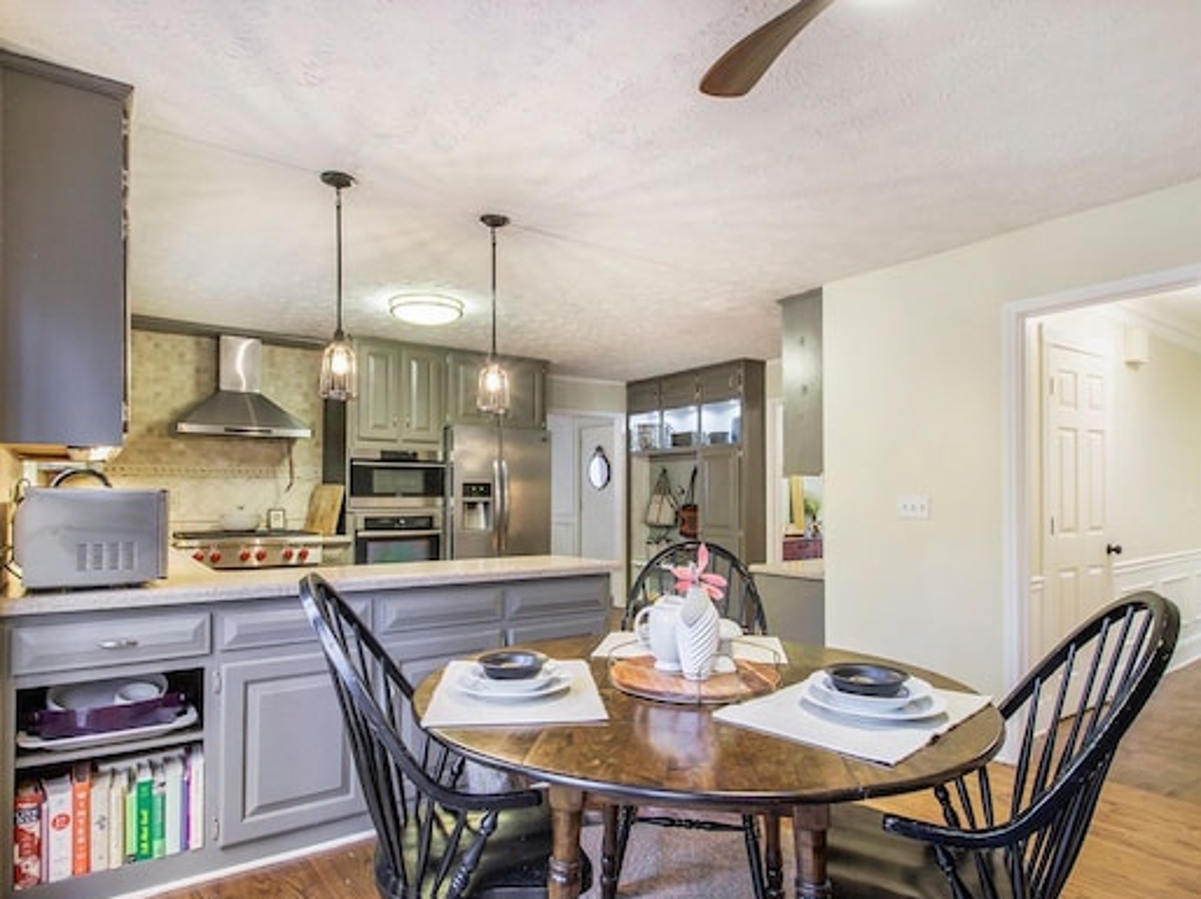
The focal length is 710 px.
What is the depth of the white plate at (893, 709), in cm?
135.1
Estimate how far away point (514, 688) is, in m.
1.473
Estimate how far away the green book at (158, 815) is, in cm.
203.9
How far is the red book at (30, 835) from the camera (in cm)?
186.4
